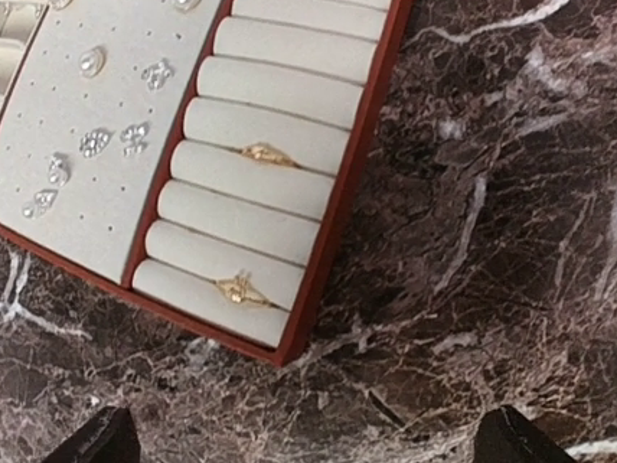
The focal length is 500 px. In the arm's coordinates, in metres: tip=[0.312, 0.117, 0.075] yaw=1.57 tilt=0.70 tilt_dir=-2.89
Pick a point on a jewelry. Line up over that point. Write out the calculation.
Jewelry: at (265, 153)
Where the gripper would land: (348, 385)
Error right in the picture ≈ -0.022 m
Error up in the picture ≈ 0.074 m
Picture right, in the arm's axes = (cos(yaw), sin(yaw)) = (cos(1.57), sin(1.57)) = (0.001, 1.000)
Picture up, in the arm's axes = (-sin(yaw), cos(yaw)) = (-1.000, 0.001)
Move = error right × picture right + error up × picture up = -0.022 × (0.001, 1.000) + 0.074 × (-1.000, 0.001) = (-0.074, -0.022) m
Target = tip + move = (0.312, 0.117) + (-0.074, -0.022) = (0.238, 0.095) m
Distance to move = √((-0.074)² + (-0.022)²) = 0.077 m
Lined up before moving (within 0.02 m)? 0.077 ≥ 0.02, so no
